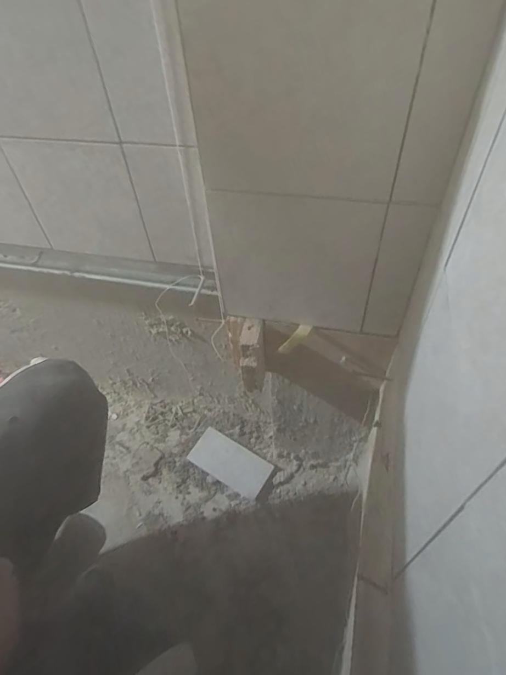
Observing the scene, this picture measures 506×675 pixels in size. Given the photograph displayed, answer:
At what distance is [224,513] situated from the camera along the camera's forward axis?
669 millimetres

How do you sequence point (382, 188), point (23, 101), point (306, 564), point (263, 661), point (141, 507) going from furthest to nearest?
point (141, 507) → point (306, 564) → point (263, 661) → point (23, 101) → point (382, 188)

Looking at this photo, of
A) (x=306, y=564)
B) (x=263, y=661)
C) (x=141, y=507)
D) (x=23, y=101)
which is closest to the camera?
(x=23, y=101)

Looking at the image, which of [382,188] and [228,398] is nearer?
[382,188]

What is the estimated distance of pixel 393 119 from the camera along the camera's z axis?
0.265 m

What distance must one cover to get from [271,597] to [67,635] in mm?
299

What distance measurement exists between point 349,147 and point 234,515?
22.84 inches

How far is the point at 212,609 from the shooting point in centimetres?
58.6

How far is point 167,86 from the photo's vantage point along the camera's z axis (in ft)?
1.148

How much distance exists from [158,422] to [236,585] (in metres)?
0.321

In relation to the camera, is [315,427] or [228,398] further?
[228,398]

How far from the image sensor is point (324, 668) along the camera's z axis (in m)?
0.512

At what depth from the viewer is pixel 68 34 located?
333 mm

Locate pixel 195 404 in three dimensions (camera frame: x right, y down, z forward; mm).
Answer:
(-111, 129, 777)

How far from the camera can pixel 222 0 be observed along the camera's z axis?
23.6cm

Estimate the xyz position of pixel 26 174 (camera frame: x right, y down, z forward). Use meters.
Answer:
(-0.255, -0.183, 0.456)

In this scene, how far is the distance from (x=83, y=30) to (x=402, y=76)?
261 mm

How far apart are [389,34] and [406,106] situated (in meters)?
0.042

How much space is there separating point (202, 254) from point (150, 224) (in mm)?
68

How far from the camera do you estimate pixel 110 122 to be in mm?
386

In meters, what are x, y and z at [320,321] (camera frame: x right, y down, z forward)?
(0.070, -0.016, 0.416)

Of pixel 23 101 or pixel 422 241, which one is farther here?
pixel 23 101

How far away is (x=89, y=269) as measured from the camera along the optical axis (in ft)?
1.896
